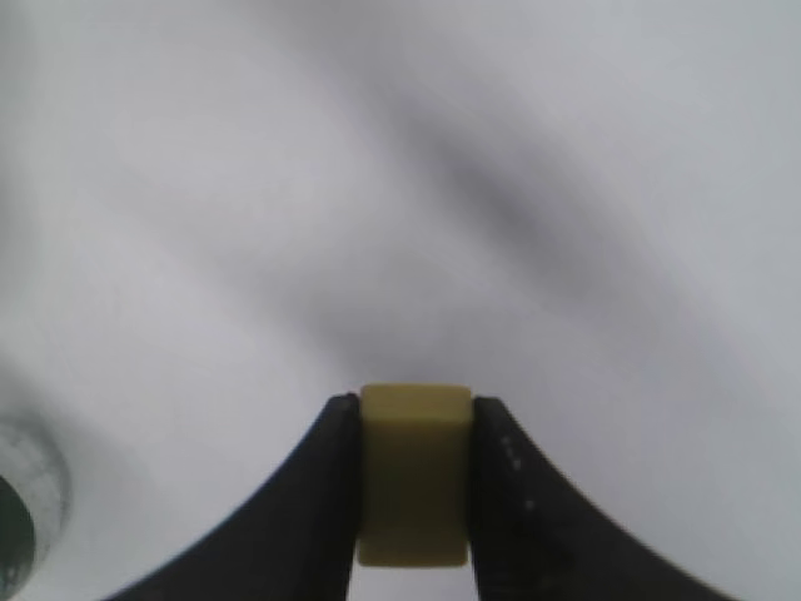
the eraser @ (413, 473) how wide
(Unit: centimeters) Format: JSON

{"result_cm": 1.8}

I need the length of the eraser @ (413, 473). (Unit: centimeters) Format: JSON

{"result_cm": 3.5}

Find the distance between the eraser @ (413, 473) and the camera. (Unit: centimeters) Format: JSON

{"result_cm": 10.9}

